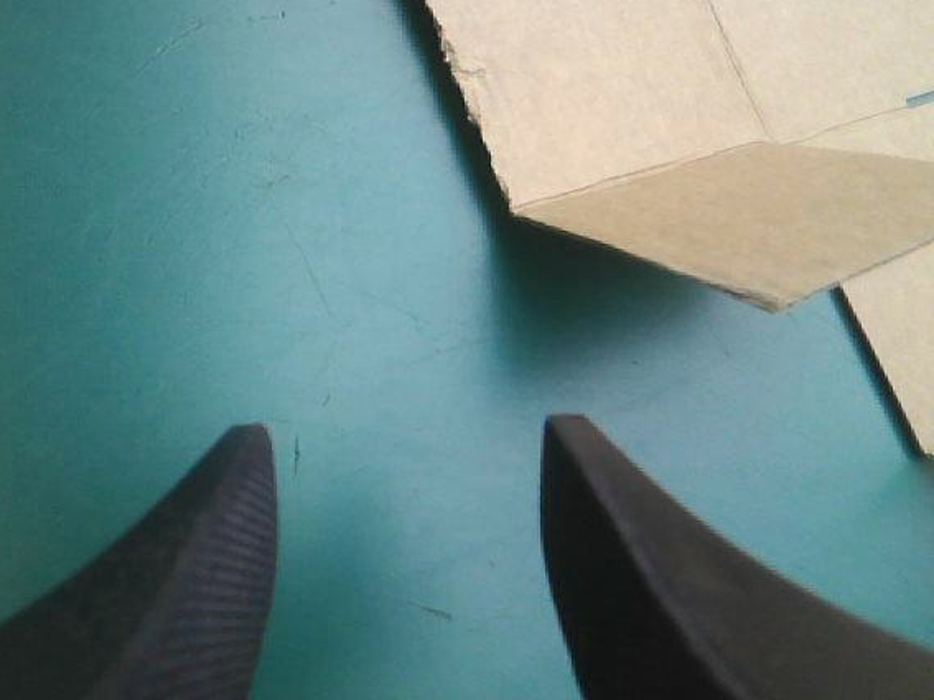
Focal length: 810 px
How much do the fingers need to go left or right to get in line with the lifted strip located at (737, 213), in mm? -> Right 80 millimetres.
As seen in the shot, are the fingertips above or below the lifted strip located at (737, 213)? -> Below.
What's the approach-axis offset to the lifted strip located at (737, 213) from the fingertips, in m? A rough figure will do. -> 0.09 metres.
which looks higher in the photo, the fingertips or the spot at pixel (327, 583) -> The fingertips.
